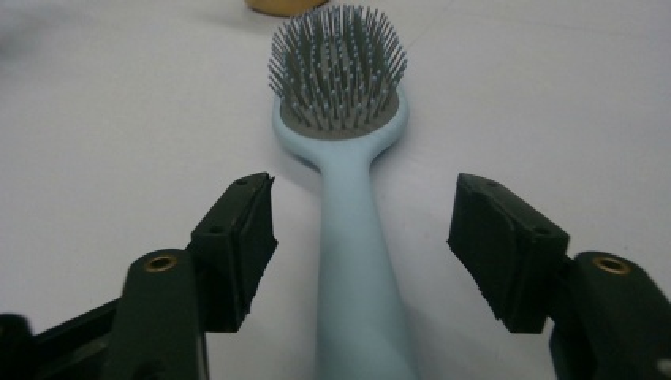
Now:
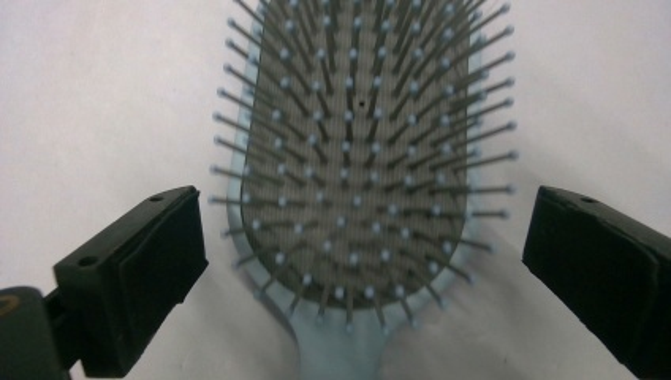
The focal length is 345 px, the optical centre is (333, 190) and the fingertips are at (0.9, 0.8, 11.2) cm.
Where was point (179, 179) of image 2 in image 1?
[252, 166]
